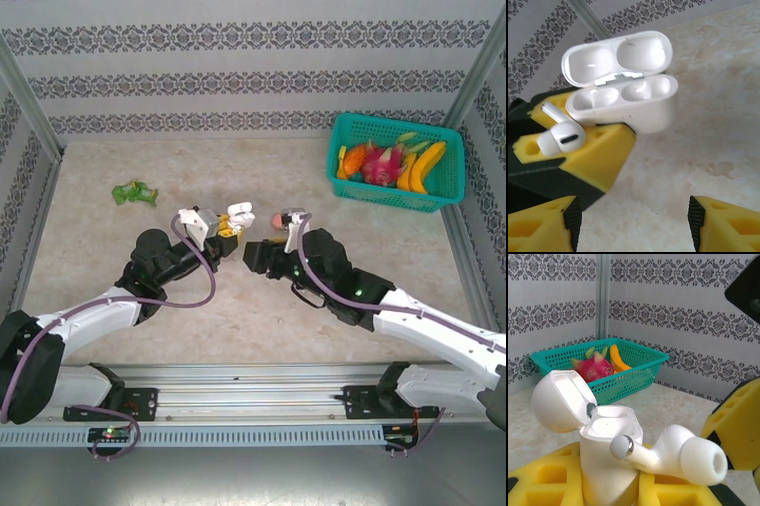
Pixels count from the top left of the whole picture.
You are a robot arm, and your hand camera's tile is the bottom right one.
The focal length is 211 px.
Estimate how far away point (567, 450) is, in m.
0.081
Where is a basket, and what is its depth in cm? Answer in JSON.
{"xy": [629, 378], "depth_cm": 56.0}
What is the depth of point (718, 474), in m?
0.052
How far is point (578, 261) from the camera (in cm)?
66.9
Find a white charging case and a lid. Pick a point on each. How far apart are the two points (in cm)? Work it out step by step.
White charging case: pixel (607, 446), depth ≈ 6.2 cm
Lid: pixel (560, 402), depth ≈ 6.1 cm
Difference across the image ≈ 1.9 cm
Depth difference = 6.2 - 6.1 = 0.1 cm
Distance = sqrt(difference across the image^2 + depth difference^2) = sqrt(1.9^2 + 0.1^2) = 1.9 cm
